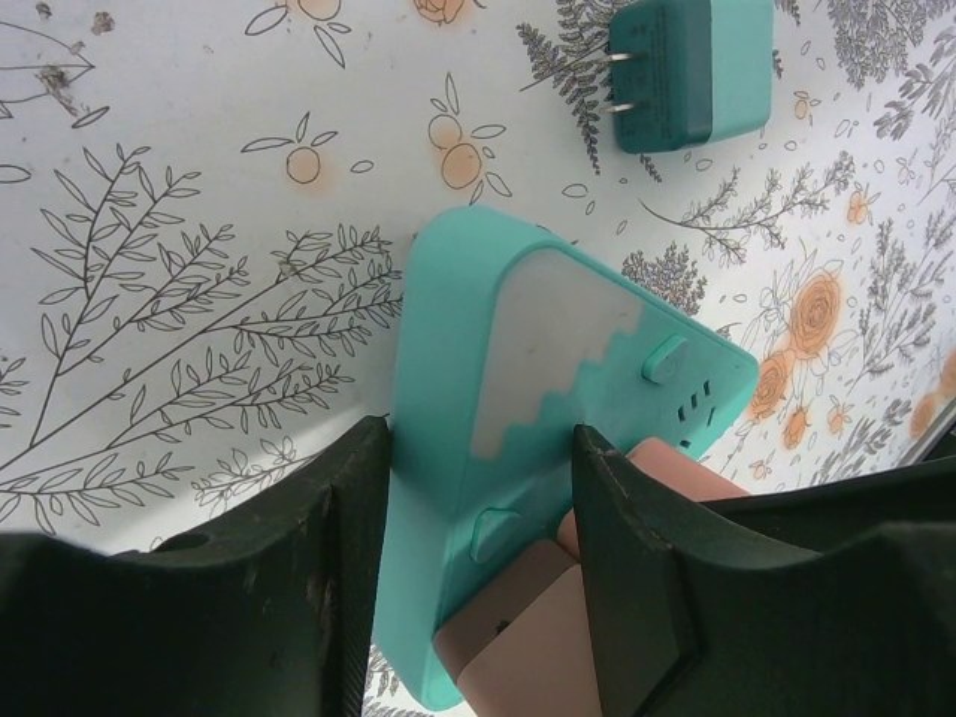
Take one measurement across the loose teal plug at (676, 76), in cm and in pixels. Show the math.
Actual span ~ 4.9 cm
Opposite edges: (610, 76), (771, 76)
Apparent span = 771 - 610 = 161 px
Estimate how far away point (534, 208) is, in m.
0.175
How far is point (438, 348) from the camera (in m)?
0.124
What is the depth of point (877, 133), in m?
0.260
